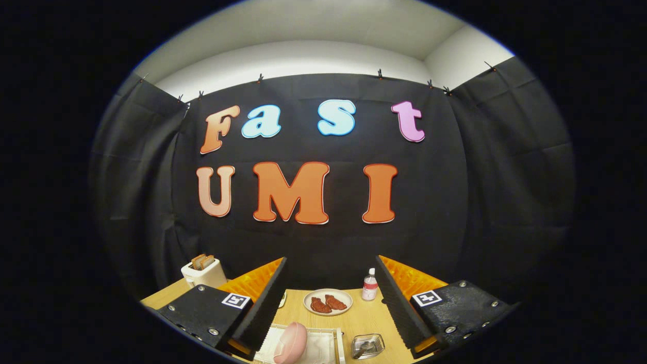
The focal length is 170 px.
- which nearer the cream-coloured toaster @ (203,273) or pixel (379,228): cream-coloured toaster @ (203,273)
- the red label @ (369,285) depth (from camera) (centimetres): 50.8
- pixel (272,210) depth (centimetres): 71.4
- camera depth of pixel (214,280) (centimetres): 47.2
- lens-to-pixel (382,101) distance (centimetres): 75.3
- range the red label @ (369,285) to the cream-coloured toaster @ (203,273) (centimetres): 64.5
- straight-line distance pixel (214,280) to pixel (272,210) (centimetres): 46.6
